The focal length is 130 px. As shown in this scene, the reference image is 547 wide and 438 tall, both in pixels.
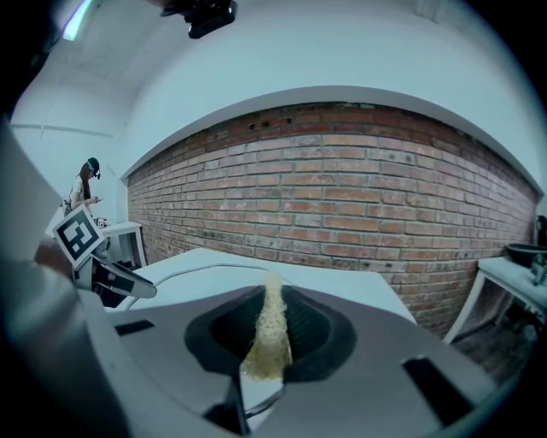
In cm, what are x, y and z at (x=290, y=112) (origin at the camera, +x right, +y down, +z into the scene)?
(7.3, -51.5, 50.2)

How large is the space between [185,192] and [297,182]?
745 mm

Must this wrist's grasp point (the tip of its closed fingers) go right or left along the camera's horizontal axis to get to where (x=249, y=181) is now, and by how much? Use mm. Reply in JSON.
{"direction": "left", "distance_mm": 117}

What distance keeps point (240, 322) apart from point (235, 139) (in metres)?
0.758

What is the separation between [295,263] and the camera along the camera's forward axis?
57.2 cm

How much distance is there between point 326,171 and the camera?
0.489m

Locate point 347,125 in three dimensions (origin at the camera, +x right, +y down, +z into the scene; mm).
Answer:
(312, -412, 434)

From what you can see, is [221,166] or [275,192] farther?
[221,166]

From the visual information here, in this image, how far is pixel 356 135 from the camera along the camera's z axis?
1.408ft

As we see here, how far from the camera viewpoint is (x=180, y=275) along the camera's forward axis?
344 mm

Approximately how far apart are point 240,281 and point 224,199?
0.456m

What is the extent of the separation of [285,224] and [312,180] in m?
0.219

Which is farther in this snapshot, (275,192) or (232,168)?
(232,168)

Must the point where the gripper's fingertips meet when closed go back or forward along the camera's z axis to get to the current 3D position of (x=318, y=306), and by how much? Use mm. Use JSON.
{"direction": "back", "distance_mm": 37}

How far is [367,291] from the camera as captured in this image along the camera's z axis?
28.5cm

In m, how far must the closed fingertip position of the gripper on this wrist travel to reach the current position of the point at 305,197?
0.470

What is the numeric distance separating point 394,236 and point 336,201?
0.296m

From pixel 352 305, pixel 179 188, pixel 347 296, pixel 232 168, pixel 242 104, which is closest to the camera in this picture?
pixel 352 305

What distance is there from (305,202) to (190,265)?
0.517 metres

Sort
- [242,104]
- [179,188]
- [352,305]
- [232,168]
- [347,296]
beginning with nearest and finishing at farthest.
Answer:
[352,305], [347,296], [242,104], [232,168], [179,188]

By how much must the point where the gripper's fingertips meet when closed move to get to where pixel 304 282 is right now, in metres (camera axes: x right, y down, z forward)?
(0.094, 0.124, 0.241)

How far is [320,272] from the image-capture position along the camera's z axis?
40.0 cm

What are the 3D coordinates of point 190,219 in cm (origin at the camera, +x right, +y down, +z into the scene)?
(-56.3, -1.3, 77.0)

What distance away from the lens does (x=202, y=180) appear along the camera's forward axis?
2.311 ft

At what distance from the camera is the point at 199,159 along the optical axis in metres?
0.699

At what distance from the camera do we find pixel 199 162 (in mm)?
701
